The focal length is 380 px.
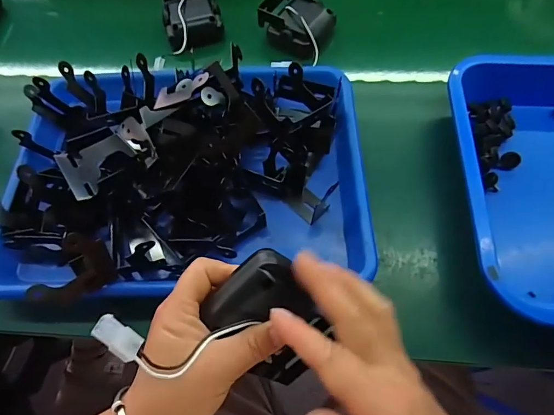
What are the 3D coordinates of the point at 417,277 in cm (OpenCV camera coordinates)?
(12.1, 6.0, 33.4)

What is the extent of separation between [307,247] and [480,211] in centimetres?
14.3

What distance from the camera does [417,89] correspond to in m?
0.435

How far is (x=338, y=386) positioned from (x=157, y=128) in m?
0.242

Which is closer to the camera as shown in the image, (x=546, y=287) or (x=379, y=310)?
(x=379, y=310)

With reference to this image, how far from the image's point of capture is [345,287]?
225 millimetres

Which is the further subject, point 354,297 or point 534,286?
point 534,286

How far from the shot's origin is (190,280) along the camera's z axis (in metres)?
0.247

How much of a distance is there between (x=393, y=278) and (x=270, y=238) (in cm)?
11.2

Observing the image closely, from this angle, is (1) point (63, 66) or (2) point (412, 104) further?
(2) point (412, 104)

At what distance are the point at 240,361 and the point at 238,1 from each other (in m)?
0.497

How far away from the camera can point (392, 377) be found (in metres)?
0.198

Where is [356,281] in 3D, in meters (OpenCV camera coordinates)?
(0.047, 0.044, 0.231)

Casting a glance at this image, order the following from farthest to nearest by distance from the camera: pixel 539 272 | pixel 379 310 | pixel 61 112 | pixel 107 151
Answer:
pixel 61 112, pixel 539 272, pixel 107 151, pixel 379 310

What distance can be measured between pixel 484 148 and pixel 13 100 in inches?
22.11

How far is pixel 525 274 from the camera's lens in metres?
0.335

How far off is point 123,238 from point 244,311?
0.164 m

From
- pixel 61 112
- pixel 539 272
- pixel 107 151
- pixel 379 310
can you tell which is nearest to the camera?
pixel 379 310

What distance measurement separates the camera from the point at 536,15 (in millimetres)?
777

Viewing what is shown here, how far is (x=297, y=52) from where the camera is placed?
1.616 ft

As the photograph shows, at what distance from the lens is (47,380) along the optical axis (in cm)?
67.4

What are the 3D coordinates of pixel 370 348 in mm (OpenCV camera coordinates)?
(51, 76, 211)

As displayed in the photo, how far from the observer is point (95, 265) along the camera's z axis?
290 millimetres
